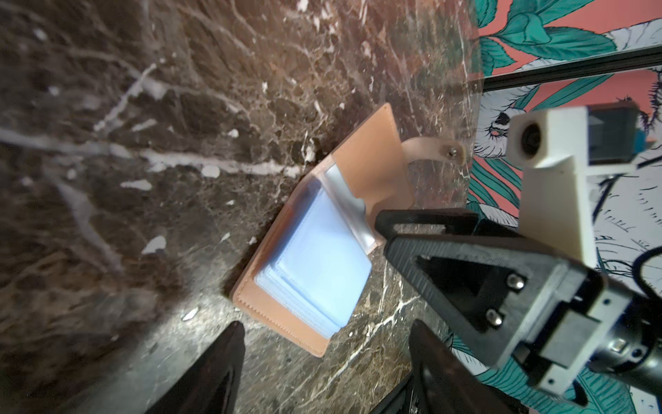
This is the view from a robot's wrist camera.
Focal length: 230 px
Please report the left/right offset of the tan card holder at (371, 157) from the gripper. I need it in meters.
right: 0.038 m
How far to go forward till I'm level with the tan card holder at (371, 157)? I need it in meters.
0.111 m
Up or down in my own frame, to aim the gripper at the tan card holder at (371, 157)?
up
